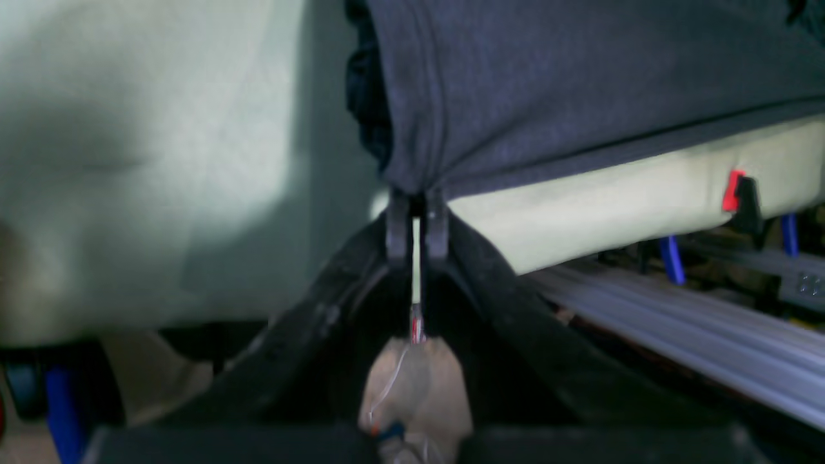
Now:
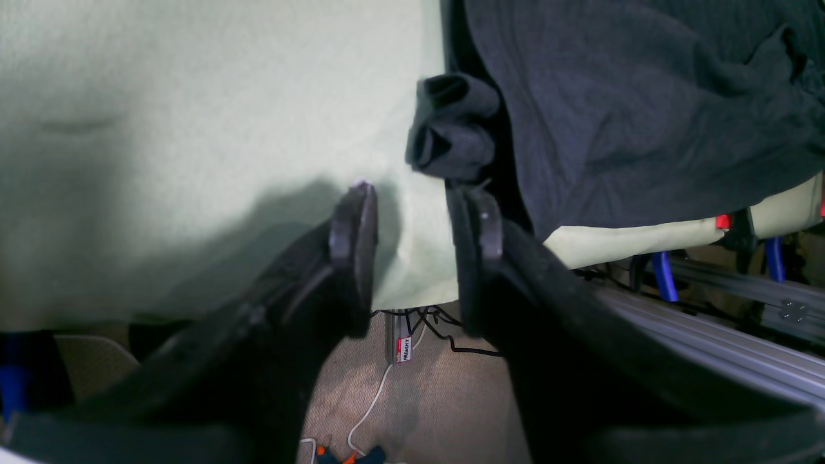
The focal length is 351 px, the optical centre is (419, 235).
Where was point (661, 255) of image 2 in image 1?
[669, 240]
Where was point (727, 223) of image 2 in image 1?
[735, 205]
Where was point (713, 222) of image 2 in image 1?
[719, 204]
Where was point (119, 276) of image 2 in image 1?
[160, 279]
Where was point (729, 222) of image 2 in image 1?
[736, 204]
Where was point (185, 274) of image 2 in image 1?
[216, 275]
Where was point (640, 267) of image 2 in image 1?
[646, 248]
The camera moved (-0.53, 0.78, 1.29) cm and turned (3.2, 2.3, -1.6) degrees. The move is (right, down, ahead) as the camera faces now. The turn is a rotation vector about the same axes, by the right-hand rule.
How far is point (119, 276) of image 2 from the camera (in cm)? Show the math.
Match in image 1: (160, 279)
Lens distortion: small
Corrected for the turn = (160, 279) rotated by (-3.2, -2.3, 1.6) degrees = (134, 293)
Parallax in y = 293 − 276 = 17 px
Pixels from centre = 293 − 235 = 58 px
Depth = (focal length × move down − pixels from centre × move ahead) ÷ parallax = (351 × 0.78 − 58 × 1.29) ÷ 17 = (273.78 − 74.82) ÷ 17 = 198.96 ÷ 17 = 11.7 cm
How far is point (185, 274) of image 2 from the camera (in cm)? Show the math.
Match in image 1: (216, 275)
Lens distortion: small
Corrected for the turn = (216, 275) rotated by (-3.2, -2.3, 1.6) degrees = (194, 290)
Parallax in y = 290 − 274 = 16 px
Pixels from centre = 290 − 235 = 55 px
Depth = (focal length × move down − pixels from centre × move ahead) ÷ parallax = (351 × 0.78 − 55 × 1.29) ÷ 16 = (273.78 − 70.95) ÷ 16 = 202.83 ÷ 16 = 12.7 cm
